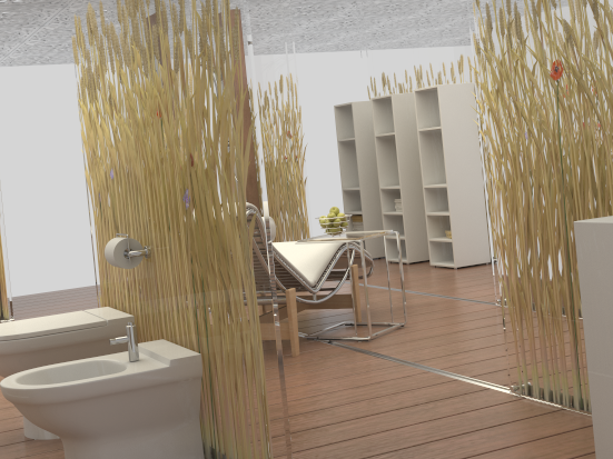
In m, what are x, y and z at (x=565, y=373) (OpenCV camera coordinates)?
(0.92, 0.51, 3.57)

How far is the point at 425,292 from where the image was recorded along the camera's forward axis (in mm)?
6797

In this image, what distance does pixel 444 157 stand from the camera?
309 inches

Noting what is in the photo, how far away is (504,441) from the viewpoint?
3294 millimetres

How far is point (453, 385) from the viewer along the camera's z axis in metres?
4.12

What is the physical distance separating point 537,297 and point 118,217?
5.48ft

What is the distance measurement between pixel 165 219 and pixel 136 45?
0.65 metres

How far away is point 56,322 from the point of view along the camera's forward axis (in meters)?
3.93

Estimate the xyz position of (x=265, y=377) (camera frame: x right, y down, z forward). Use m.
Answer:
(-0.12, 0.44, 2.95)

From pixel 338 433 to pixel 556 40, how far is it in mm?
1575

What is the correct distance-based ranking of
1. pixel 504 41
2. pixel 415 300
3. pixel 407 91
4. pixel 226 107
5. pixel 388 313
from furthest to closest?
pixel 407 91
pixel 415 300
pixel 388 313
pixel 504 41
pixel 226 107

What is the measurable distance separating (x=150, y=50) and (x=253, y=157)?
0.76 meters

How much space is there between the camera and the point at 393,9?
29.1 ft

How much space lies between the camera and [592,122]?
10.8ft

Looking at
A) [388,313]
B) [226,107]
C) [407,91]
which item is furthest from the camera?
[407,91]

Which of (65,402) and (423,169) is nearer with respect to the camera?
(65,402)

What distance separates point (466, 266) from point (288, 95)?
2026 millimetres

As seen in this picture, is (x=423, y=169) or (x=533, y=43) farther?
(x=423, y=169)

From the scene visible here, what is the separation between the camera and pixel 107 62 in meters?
3.89

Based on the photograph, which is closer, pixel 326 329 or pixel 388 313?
pixel 326 329

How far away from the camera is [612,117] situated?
3194 millimetres

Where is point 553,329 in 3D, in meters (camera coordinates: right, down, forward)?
(0.89, 0.36, 3.59)

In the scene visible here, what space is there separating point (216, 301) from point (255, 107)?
0.64m
